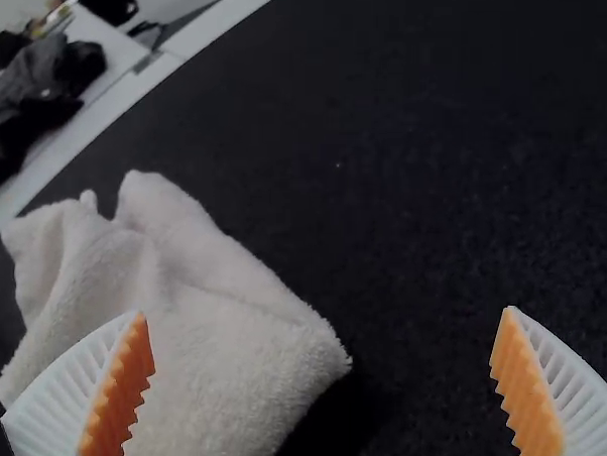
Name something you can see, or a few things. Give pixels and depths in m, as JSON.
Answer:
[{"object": "towel", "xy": [187, 327], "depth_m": 0.205}]

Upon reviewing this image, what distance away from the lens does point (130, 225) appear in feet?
0.969

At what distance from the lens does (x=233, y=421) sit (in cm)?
16.7

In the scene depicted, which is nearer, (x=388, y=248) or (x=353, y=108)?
(x=388, y=248)

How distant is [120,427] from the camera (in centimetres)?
10.2

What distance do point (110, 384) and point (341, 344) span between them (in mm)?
116

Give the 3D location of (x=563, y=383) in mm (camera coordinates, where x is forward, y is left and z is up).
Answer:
(97, -52, -31)

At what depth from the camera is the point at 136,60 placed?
0.734 metres

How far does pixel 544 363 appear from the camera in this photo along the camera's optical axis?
105mm

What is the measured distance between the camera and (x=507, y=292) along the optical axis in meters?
0.192

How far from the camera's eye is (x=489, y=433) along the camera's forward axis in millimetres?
160

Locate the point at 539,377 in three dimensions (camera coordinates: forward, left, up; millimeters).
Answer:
(99, -47, -30)

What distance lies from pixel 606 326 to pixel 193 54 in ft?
1.815

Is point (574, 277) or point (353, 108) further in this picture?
point (353, 108)

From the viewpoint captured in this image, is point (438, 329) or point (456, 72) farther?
point (456, 72)

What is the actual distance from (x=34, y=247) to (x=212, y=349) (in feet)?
0.432

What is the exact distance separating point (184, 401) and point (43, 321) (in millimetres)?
72

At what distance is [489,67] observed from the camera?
0.945 ft
